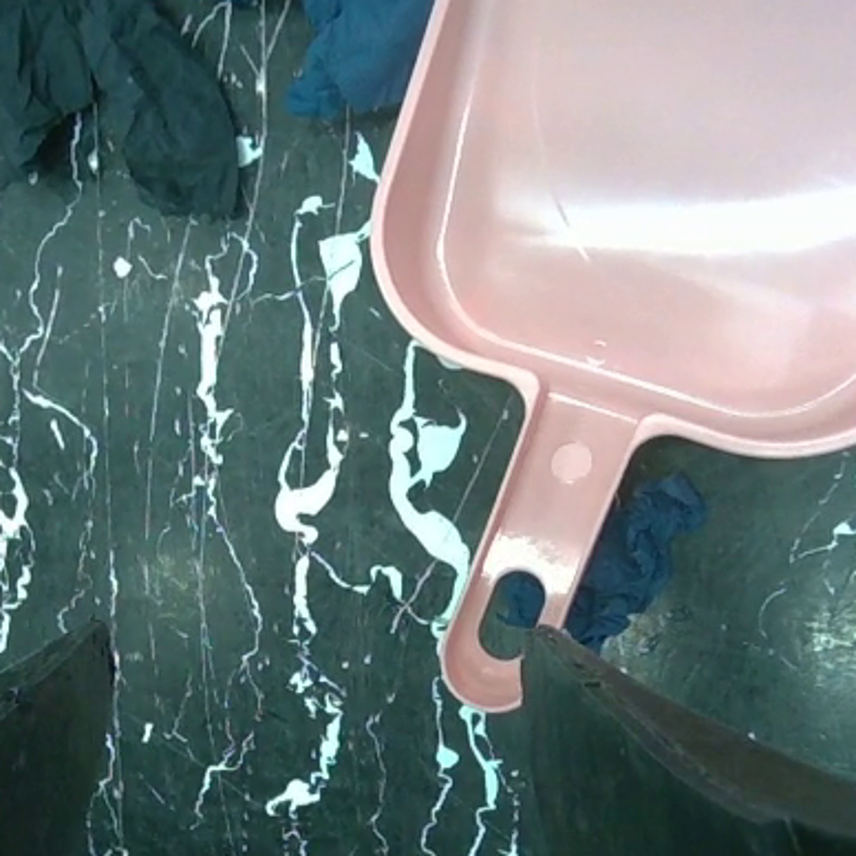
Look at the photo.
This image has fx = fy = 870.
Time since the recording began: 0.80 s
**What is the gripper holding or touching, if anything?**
It seems to be touching the end of the dustpan's handle

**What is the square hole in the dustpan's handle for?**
The hole is a rounded oblong, not square; probably for hanging

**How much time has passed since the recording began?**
0.80 s have passed since the recording began.

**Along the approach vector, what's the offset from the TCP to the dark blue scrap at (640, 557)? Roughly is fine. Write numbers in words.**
Two inches

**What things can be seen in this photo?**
A dustpan, crumpled scraps, a marbled surface and gripper jaws

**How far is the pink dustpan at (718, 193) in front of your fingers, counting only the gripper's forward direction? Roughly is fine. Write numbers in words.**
Five inches

